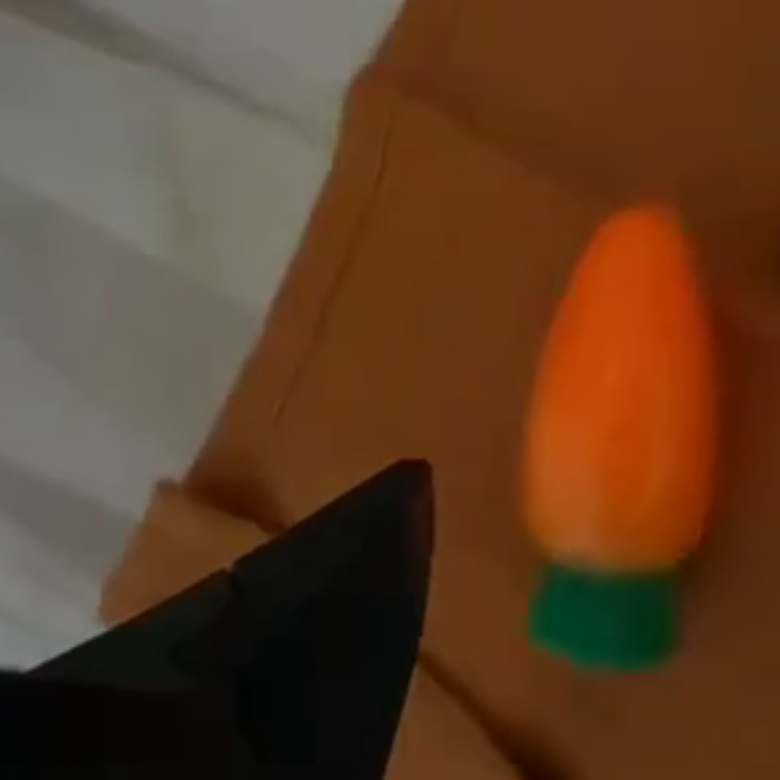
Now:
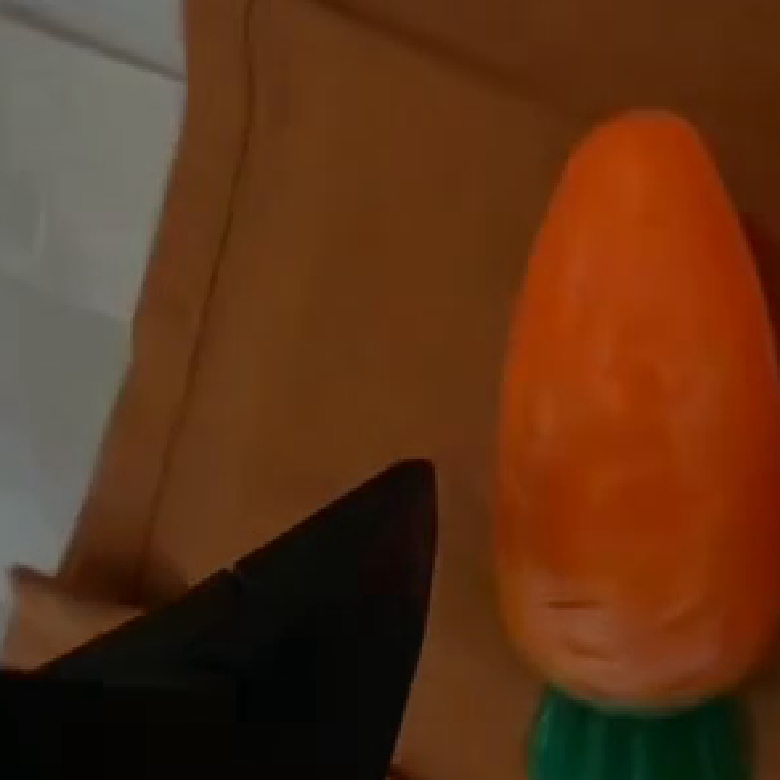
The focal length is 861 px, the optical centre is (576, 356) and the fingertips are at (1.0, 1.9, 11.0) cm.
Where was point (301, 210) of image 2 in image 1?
[406, 251]
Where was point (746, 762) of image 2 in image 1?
[676, 628]
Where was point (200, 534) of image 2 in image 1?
[296, 468]
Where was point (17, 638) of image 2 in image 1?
[143, 537]
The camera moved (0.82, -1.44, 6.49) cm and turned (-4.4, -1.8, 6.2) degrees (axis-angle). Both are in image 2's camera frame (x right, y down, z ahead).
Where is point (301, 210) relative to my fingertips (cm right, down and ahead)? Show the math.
Same point in image 1: (406, 251)
Lens distortion: small
With the camera's turn undone = (406, 251) rotated by (4.4, 1.8, -6.2) degrees = (418, 202)
Shift in x = 418 - 301 = 117 px
Pixels from centre = 418 - 576 = -158 px
Depth = (focal length * move right - pixels from centre * move ahead) / shift = (861 * 0.82 - (-158) * 6.49) / 117 = (706.02 - (-1025.42)) / 117 = 1731.44 / 117 = 14.8 cm
Right of the camera = (x - centre x) * depth / focal length = (301 - 576) * 14.8 / 861 = -4.7 cm
Down from the camera = (y - centre y) * depth / focal length = (210 - 356) * 14.8 / 861 = -2.5 cm
From the fingertips = (right, down, depth) - fingertips = (-4.7, -2.5, 14.8) - (1.0, 1.9, 11.0) = (-5.7, -4.4, 3.8) cm
Would closing now pinch that exact spot? no
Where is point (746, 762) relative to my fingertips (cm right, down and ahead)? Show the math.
Same point in image 1: (676, 628)
Lens distortion: small
With the camera's turn undone = (676, 628) rotated by (4.4, 1.8, -6.2) degrees = (726, 545)
Shift in y = 545 - 762 = -217 px
Pixels from centre = 545 - 356 = 189 px
Depth = (focal length * move down - pixels from centre * move ahead) / shift = (861 * (-1.44) - 189 * 6.49) / (-217) = (-1239.84 - 1226.61) / (-217) = -2466.45 / (-217) = 11.4 cm
Right of the camera = (x - centre x) * depth / focal length = (746 - 576) * 11.4 / 861 = 2.3 cm
Down from the camera = (y - centre y) * depth / focal length = (762 - 356) * 11.4 / 861 = 5.4 cm
From the fingertips = (right, down, depth) - fingertips = (2.3, 5.4, 11.4) - (1.0, 1.9, 11.0) = (1.3, 3.5, 0.4) cm
Would closing now pinch that exact spot? no
